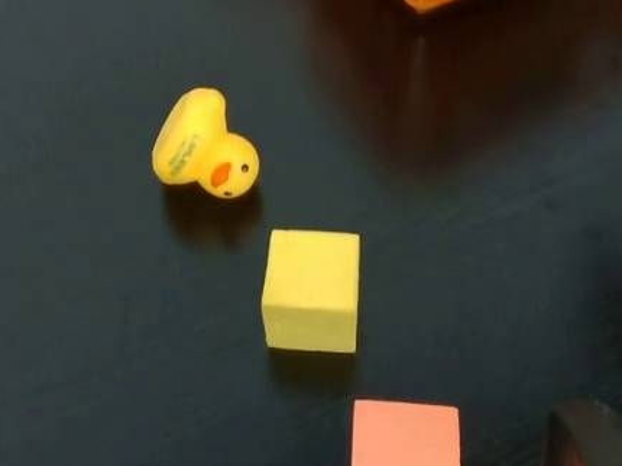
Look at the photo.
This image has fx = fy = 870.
The spot at pixel (214, 433) appears at a camera distance of 35.1 cm.
The spot at pixel (385, 73) appears at a camera distance of 47.5 cm.
The spot at pixel (209, 86) appears at a camera distance of 47.2 cm.
